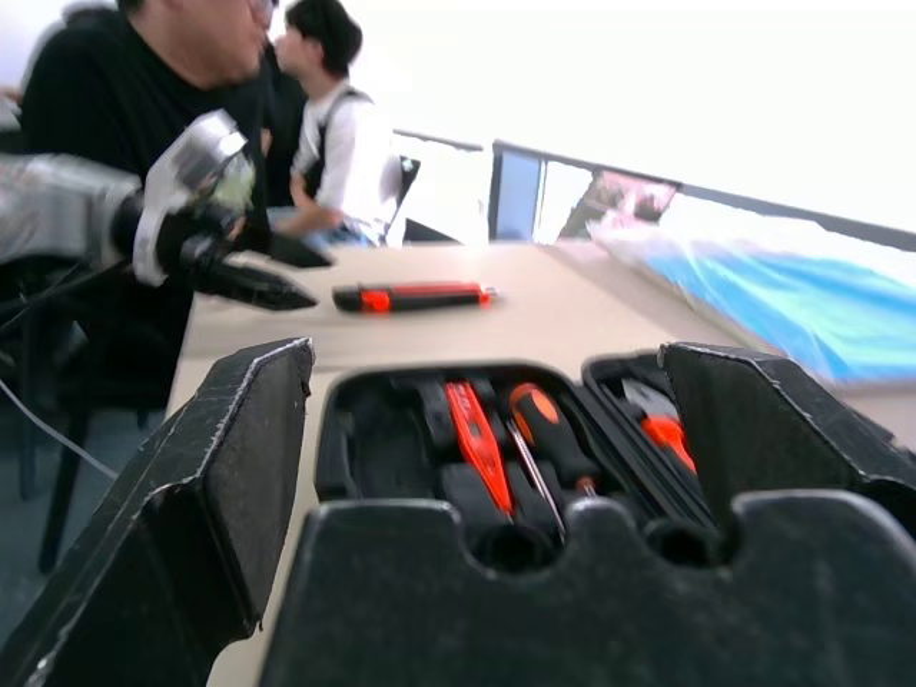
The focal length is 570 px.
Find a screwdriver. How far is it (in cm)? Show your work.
Location: (548, 432)
Endpoints: (538, 450), (572, 430)
Apparent span = sqrt((572 - 538)^2 + (450 - 430)^2) = 39 px
Physical span: about 2.1 cm
Depth = focal length * physical span / apparent span = 570 * 2.1 / 39 = 30.7 cm
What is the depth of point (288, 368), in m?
0.089
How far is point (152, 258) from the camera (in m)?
0.370
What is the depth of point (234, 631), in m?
0.067
